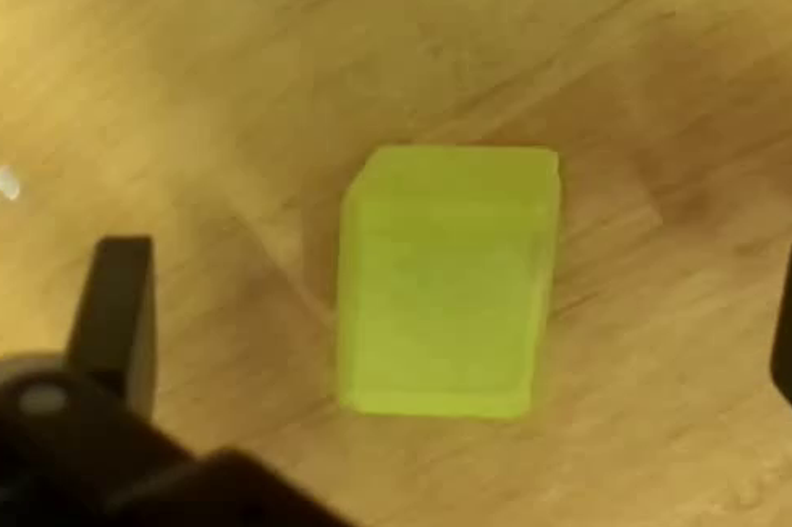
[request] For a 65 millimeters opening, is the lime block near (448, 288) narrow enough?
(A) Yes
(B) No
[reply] (A) Yes
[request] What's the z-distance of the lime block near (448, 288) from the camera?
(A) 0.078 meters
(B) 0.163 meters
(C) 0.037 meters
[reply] (B) 0.163 meters
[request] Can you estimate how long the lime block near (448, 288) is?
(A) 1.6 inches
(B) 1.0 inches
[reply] (A) 1.6 inches
